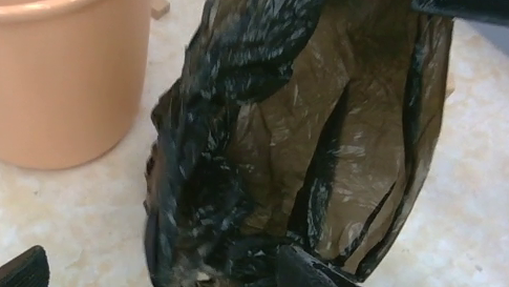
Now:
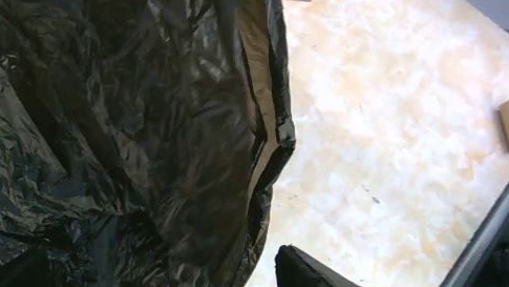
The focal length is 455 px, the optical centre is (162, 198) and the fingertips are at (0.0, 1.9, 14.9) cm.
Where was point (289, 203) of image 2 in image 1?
[401, 254]
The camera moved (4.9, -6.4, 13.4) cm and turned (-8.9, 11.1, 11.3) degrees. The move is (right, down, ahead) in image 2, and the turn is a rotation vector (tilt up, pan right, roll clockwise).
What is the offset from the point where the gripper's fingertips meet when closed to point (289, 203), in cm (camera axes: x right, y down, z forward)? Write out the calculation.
Match in image 1: (401, 254)
Lens distortion: small
Corrected for the turn = (401, 254) rotated by (8.9, -11.1, -11.3) degrees = (297, 146)
Shift in y = 146 − 203 = -57 px
Pixels from centre = 146 − 198 = -52 px
Depth = (focal length × move down − pixels from centre × move ahead) / shift = (455 × (-6.4) − (-52) × 13.4) / (-57) = (-2912 − (-696.8)) / (-57) = -2215.2 / (-57) = 38.9 cm
Right of the camera = (x − centre x) × depth / focal length = (289 − 162) × 38.9 / 455 = 10.9 cm
Down from the camera = (y − centre y) × depth / focal length = (203 − 198) × 38.9 / 455 = 0.4 cm
Offset = (right, down, depth) − fingertips = (10.9, 0.4, 38.9) − (0.0, 1.9, 14.9) = (10.9, -1.5, 24.0) cm
Is that point where the fingertips would close? no
